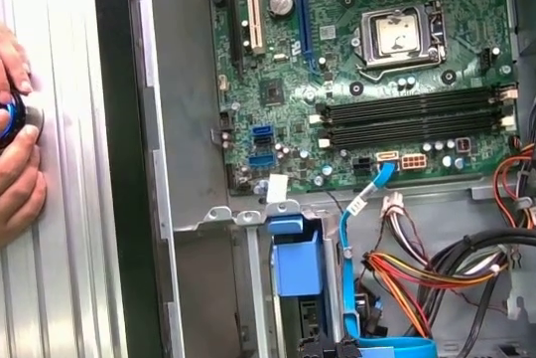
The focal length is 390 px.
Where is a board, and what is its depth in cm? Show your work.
Position in the image: (276, 93)
Edge pixels: (219, 80), (511, 61)
Size in the image = sqrt((511 - 219)^2 + (80 - 61)^2) = 293 px
Actual size: about 24.5 cm
Distance = focal length * actual size / size in the image = 390 * 24.5 / 293 = 32.6 cm
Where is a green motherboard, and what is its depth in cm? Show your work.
Position in the image: (355, 68)
Edge pixels: (217, 81), (512, 59)
Size in the image = sqrt((512 - 217)^2 + (81 - 59)^2) = 296 px
Actual size: about 24.8 cm
Distance = focal length * actual size / size in the image = 390 * 24.8 / 296 = 32.7 cm
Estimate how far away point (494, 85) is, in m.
0.30
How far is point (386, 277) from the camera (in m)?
0.28
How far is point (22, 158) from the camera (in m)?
0.37
